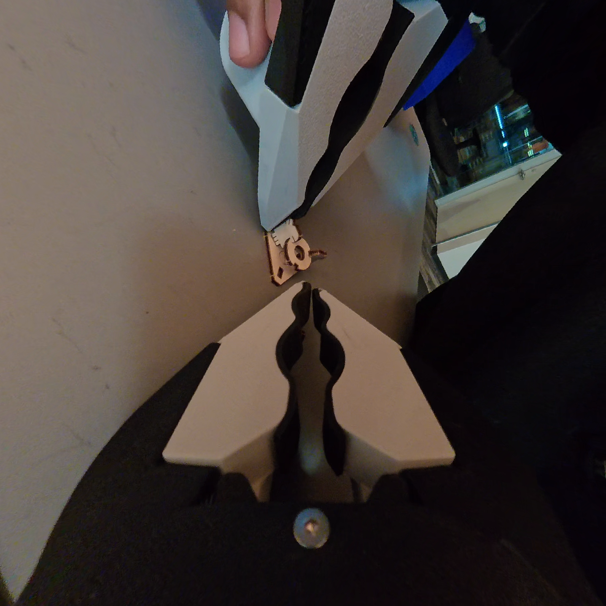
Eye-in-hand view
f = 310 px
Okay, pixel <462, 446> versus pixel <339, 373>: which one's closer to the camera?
Pixel <462, 446>.
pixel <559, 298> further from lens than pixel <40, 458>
Yes.
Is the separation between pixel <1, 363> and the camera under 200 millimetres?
Yes.
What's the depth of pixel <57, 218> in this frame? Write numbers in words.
Ninety-three millimetres.
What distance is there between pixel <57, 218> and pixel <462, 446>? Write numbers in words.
One hundred twenty-two millimetres.
